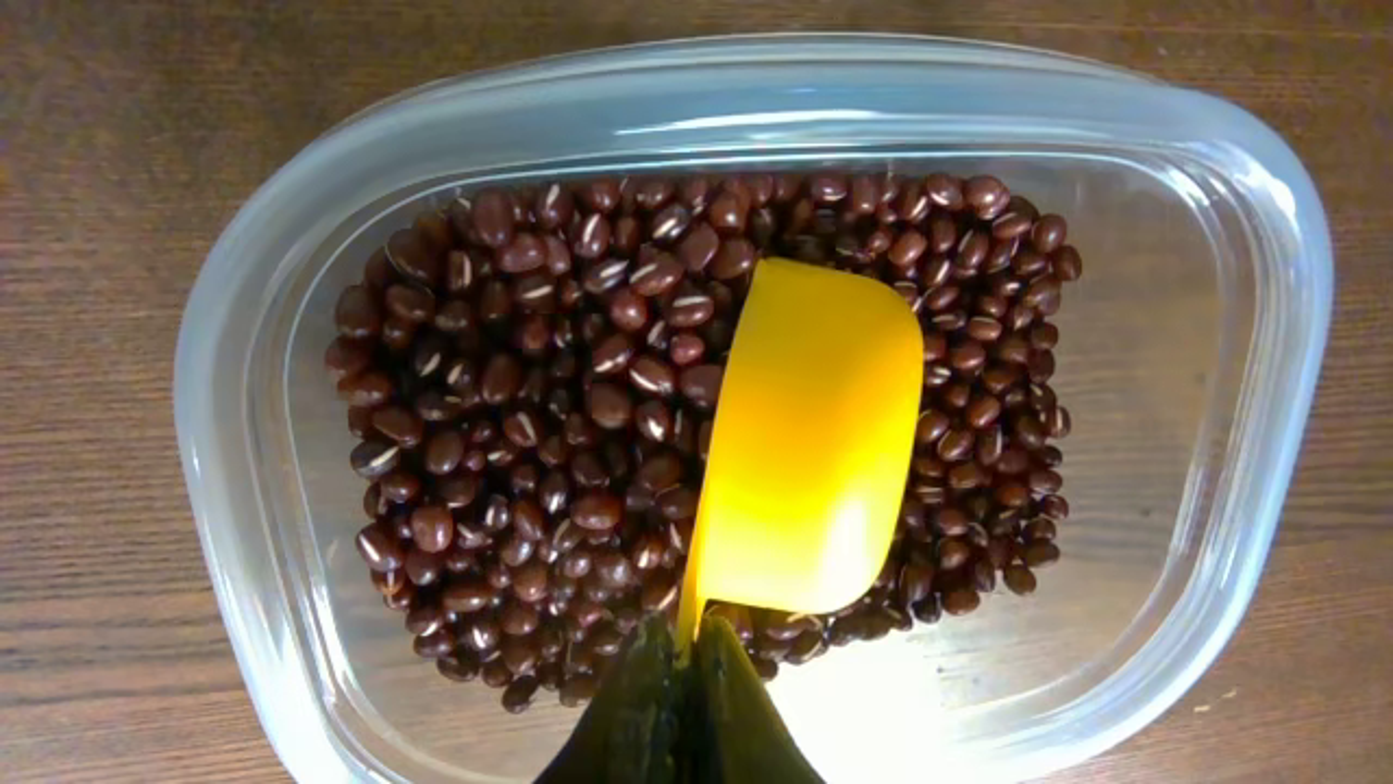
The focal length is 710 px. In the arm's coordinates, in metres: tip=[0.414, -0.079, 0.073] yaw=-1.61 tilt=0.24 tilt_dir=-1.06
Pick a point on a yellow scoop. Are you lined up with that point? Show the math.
Yellow scoop: at (810, 438)
Where the gripper would land: (622, 435)
Offset right in the picture ~ 0.019 m
Offset up in the picture ~ 0.025 m
Picture right, in the arm's axes = (cos(yaw), sin(yaw)) = (cos(-1.61), sin(-1.61)) = (-0.039, -0.999)
Picture up, in the arm's axes = (-sin(yaw), cos(yaw)) = (0.999, -0.039)
Move = offset right * picture right + offset up * picture up = 0.019 * (-0.039, -0.999) + 0.025 * (0.999, -0.039) = (0.024, -0.020) m
New position = tip + move = (0.414, -0.079) + (0.024, -0.020) = (0.438, -0.099) m
Distance to move = sqrt(0.024**2 + (-0.020)**2) = 0.031 m
Lined up (within 0.02 m)? 0.031 >= 0.02, so no
